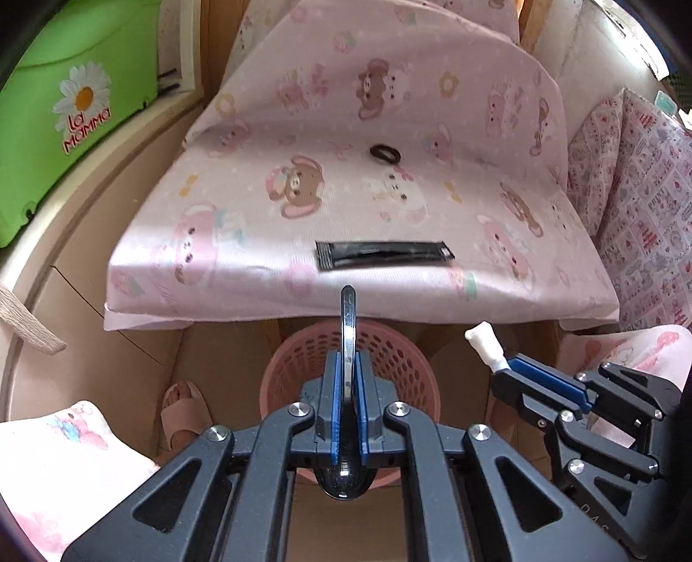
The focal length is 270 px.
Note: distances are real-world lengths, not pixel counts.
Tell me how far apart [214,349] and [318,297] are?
0.479 m

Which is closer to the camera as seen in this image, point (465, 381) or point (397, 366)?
point (397, 366)

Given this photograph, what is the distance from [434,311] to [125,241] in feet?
0.823

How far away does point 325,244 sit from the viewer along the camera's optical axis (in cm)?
17.9

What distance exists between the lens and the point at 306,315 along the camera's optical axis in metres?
0.184

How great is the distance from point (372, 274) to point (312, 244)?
4.6cm

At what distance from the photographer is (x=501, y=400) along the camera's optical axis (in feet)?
0.381

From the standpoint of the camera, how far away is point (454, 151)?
311mm

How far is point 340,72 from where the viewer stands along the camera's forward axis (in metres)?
0.218

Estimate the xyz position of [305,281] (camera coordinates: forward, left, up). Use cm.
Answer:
(16.7, 2.4, 0.5)

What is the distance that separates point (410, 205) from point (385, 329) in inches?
8.29

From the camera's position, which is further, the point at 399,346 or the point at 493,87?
the point at 399,346

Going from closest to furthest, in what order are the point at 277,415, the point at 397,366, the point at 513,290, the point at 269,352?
1. the point at 277,415
2. the point at 513,290
3. the point at 397,366
4. the point at 269,352

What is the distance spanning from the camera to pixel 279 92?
22.8 cm

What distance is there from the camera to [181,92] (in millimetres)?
337

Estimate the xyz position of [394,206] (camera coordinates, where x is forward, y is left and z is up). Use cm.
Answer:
(22.0, -4.3, 7.1)

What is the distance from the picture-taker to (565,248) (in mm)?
245

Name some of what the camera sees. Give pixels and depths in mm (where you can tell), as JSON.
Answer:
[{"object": "black plastic spoon", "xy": [347, 320], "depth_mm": 117}, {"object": "small black ring", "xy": [384, 152]}, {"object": "black sachet", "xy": [383, 254], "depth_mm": 178}, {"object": "cushion", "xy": [302, 142], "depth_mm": 269}]
